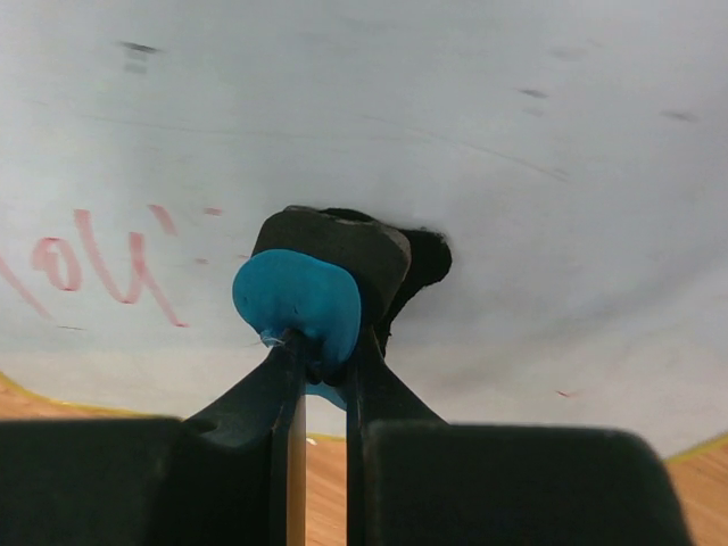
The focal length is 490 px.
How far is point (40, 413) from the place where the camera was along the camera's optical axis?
11.52 inches

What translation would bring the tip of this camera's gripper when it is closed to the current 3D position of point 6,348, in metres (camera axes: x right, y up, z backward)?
(-0.149, -0.015, -0.062)

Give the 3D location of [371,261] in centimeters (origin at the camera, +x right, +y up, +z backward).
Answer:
(0.2, 0.3, -10.7)

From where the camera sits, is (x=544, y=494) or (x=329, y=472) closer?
(x=544, y=494)

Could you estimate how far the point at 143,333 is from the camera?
0.18 meters

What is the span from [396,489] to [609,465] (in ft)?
0.05

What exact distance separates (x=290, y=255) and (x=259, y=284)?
1.1 cm

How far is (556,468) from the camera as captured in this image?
0.113 ft

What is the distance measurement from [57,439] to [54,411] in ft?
1.04

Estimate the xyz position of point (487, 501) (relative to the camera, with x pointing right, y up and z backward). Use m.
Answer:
(0.008, -0.015, -0.033)

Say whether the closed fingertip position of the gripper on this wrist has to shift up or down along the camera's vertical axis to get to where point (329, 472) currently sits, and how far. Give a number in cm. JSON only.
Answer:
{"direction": "down", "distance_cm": 10.3}

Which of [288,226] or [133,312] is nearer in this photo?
[288,226]

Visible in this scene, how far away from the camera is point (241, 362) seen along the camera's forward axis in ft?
0.64

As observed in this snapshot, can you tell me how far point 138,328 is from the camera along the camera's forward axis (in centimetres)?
18.0

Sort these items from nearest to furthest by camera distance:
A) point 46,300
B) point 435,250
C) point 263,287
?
point 263,287, point 435,250, point 46,300

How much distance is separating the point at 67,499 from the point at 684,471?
36.5 cm

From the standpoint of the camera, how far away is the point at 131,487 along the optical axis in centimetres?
3.4

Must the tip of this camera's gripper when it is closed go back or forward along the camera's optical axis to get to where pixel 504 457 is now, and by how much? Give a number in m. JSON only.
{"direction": "back", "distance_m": 0.114}

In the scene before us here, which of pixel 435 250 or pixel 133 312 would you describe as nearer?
pixel 435 250

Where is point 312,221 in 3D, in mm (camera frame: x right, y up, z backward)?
(-12, 12, -112)

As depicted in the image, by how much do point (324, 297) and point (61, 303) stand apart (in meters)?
0.11

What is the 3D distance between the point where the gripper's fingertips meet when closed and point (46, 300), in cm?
10.5

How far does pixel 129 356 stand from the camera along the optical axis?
0.666ft

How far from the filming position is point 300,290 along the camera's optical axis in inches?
4.29

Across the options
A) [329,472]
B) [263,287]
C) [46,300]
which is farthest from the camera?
[329,472]

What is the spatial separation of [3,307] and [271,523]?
162 mm

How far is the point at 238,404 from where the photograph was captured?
0.285 ft
